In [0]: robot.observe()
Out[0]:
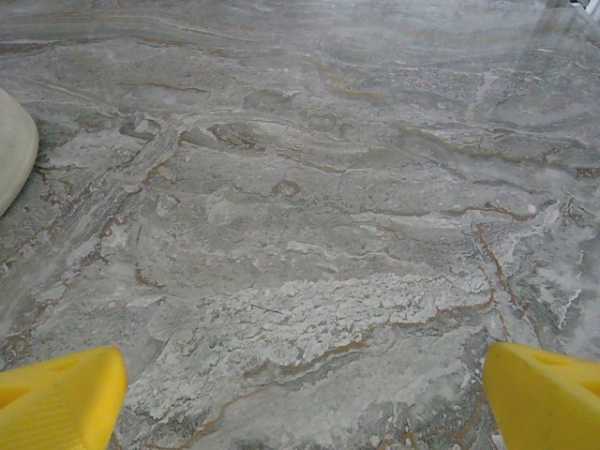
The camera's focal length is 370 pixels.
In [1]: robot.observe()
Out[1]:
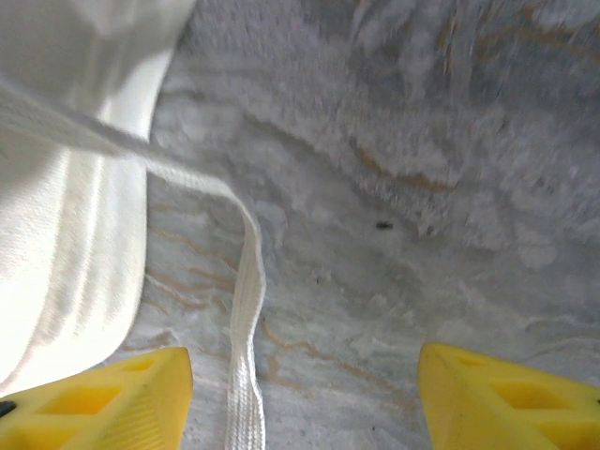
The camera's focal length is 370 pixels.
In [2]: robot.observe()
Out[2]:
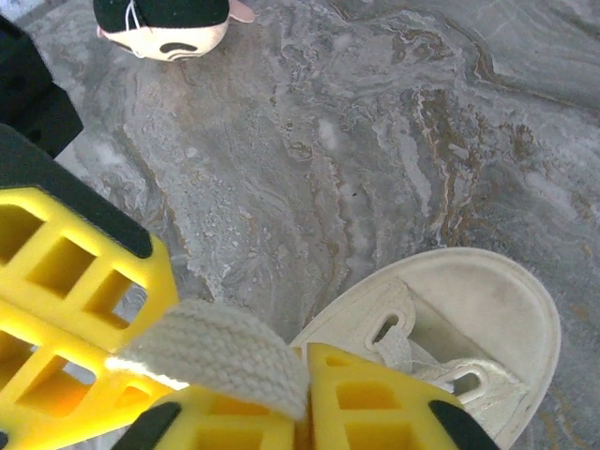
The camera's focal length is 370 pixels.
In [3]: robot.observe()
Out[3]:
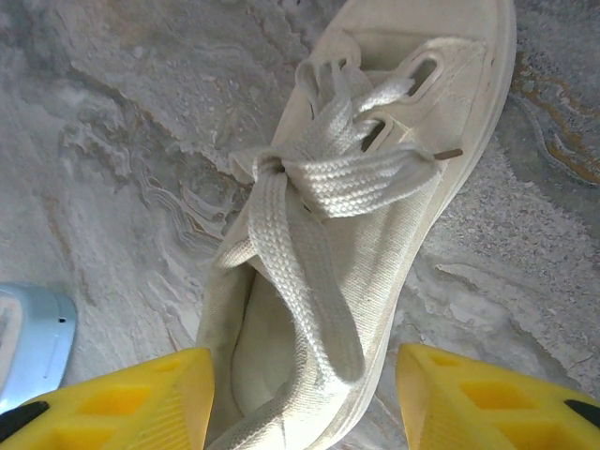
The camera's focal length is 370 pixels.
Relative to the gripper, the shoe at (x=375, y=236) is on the right.
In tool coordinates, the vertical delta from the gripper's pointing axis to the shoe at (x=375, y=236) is 0.4 in up.
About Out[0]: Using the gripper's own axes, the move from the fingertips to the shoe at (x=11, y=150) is 6.1 in left, 1.0 in up and 4.9 in forward.
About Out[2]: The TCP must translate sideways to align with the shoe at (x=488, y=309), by 3.1 in right.
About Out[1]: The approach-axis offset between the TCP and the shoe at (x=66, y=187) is 1.4 in.
